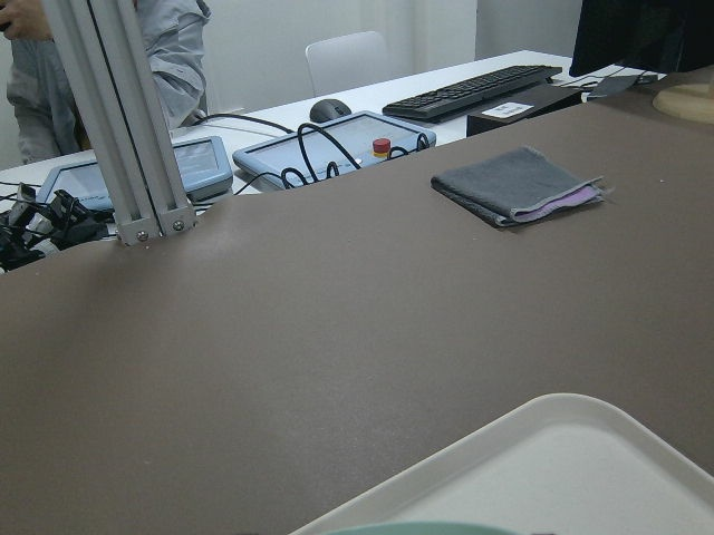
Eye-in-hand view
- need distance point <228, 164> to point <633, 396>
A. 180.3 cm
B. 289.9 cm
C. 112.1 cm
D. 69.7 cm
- D. 69.7 cm
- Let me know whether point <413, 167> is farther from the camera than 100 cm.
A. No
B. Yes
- A. No
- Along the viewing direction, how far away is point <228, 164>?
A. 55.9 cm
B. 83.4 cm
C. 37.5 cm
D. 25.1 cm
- B. 83.4 cm
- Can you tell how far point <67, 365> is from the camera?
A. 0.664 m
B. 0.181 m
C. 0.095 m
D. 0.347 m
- D. 0.347 m
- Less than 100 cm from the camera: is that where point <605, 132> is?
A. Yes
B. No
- A. Yes
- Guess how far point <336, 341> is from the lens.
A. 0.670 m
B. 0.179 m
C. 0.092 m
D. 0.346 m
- D. 0.346 m
